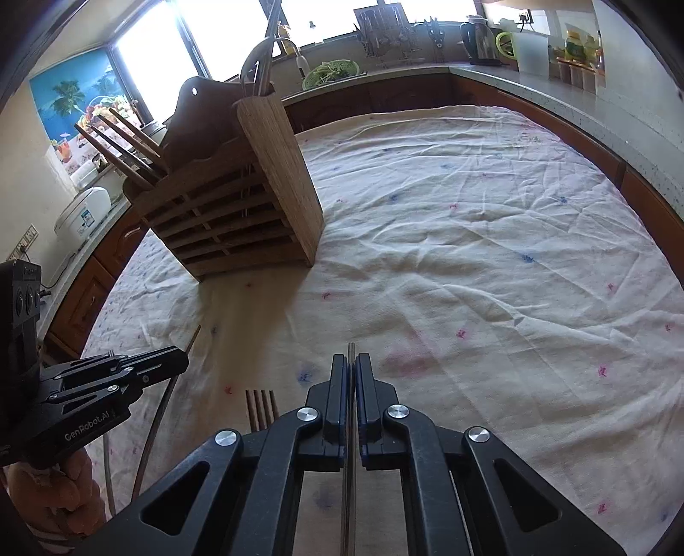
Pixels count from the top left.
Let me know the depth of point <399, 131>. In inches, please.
It's about 13.4 in away.
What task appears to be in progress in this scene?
Sorting or placing chopsticks
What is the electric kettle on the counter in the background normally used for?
It is normally used for boiling water.
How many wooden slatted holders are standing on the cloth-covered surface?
There is one wooden slatted holder.
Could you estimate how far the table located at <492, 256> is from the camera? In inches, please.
Roughly 6.5 in from the viewpoint.
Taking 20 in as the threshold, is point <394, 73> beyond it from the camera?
Yes.
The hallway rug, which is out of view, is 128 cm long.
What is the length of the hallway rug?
128 cm
